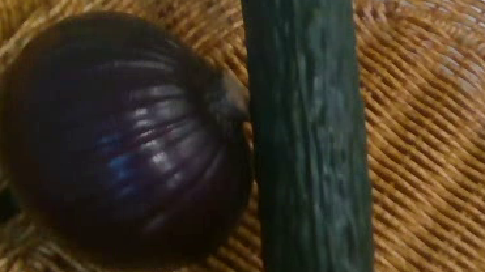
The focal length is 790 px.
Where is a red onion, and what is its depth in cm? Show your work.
Location: (122, 140)
Opposite edges: (10, 64), (233, 224)
Size in pixels = √((233 − 10)² + (224 − 64)²) = 274 px
Actual size ≈ 8.0 cm
Depth = focal length × actual size / size in pixels = 790 × 8.0 / 274 = 23.1 cm
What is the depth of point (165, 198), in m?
0.224
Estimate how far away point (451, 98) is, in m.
0.333
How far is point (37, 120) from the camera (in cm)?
22.0
